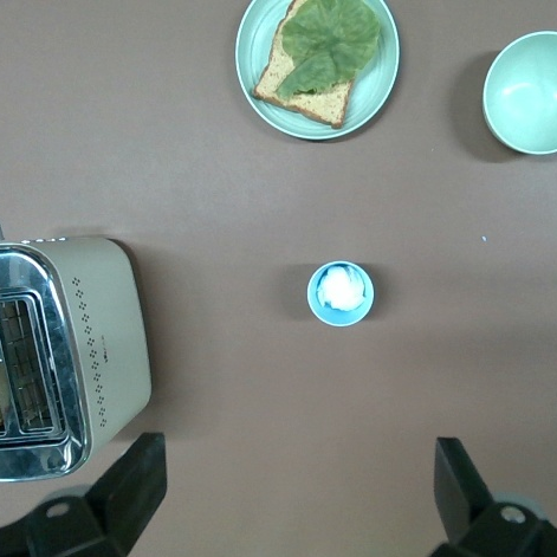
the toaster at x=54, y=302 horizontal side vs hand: left
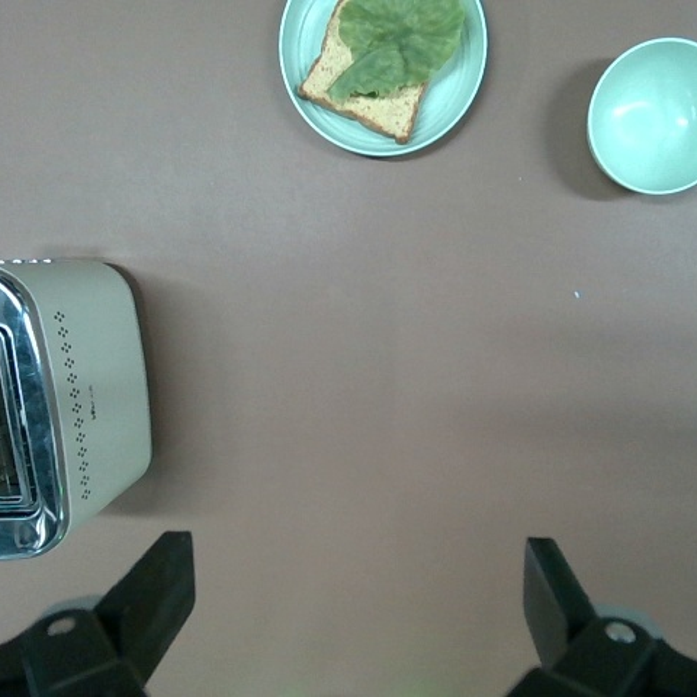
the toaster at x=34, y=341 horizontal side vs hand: left
